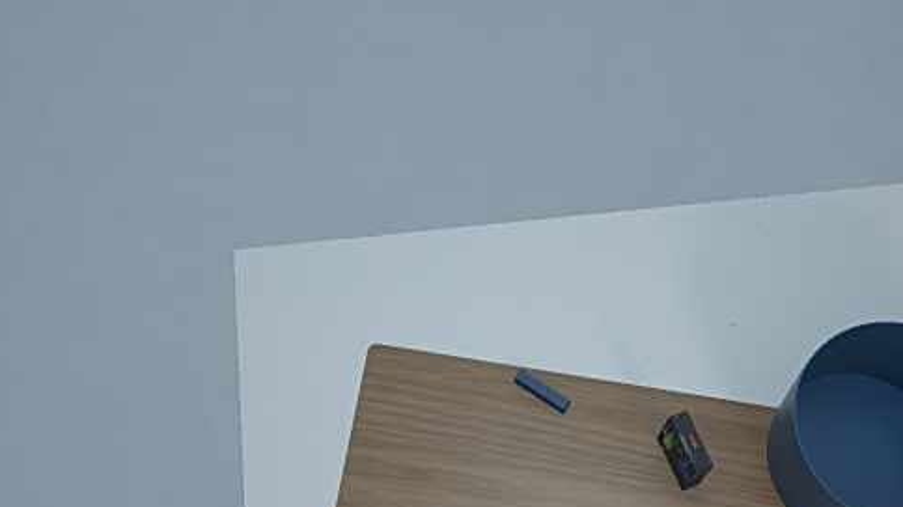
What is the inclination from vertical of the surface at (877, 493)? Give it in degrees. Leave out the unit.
90
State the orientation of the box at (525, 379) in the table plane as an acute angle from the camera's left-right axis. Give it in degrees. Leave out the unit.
34
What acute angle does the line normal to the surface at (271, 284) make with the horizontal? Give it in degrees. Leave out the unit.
90
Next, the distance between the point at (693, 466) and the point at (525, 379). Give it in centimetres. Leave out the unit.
17.0
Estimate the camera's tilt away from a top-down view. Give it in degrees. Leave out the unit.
23
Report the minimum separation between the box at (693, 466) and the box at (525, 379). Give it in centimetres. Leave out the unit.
8.1
